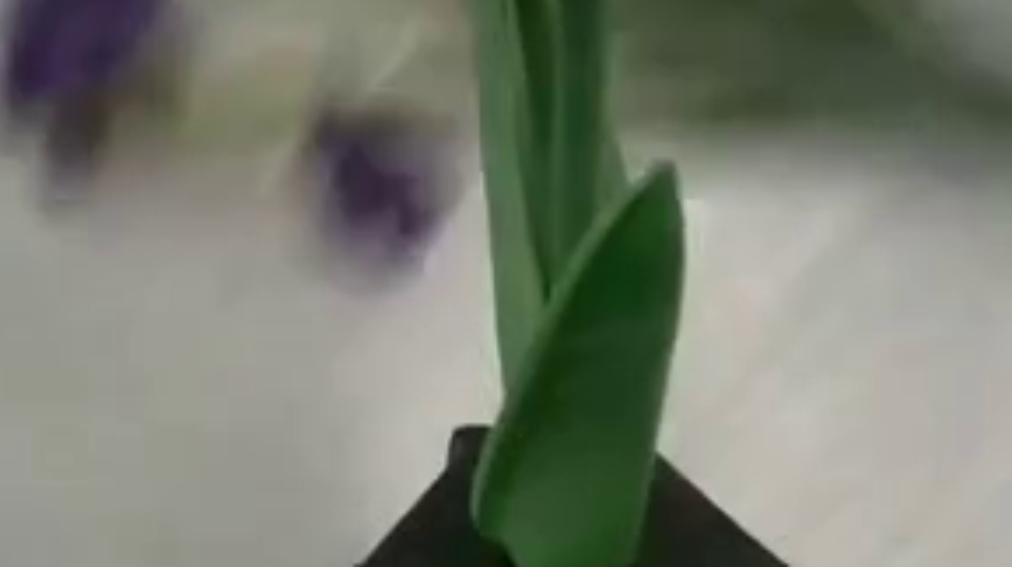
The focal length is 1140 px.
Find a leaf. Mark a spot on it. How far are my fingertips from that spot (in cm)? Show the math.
Where the fingertips would meet: pixel (539, 478), depth ≈ 11.0 cm
Leaf: pixel (558, 498), depth ≈ 8.0 cm
Forward = object depth - fingertip depth = 8.0 - 11.0 = -3.0 cm
Right of the fingertips ≈ -0.1 cm
Down from the fingertips ≈ -0.4 cm
Straight-line distance = sqrt(forward^2 + right^2 + down^2) = sqrt((-3.0)^2 + (-0.1)^2 + (-0.4)^2) = 3.0 cm
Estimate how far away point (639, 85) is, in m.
0.205
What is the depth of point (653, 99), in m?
0.206
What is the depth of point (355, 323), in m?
0.191
